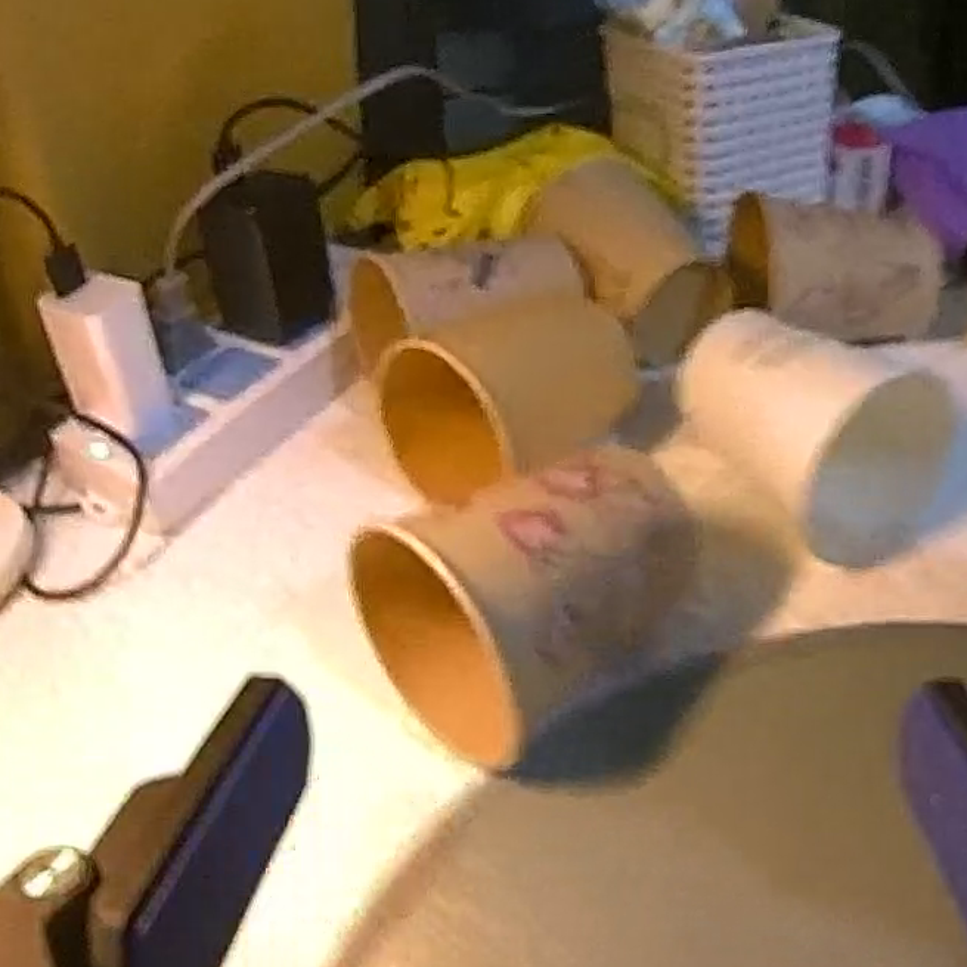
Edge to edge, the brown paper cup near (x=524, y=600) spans 0.059 m.
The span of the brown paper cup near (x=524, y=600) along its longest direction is 0.096 m.
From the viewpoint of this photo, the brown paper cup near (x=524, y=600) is 0.216 m away.
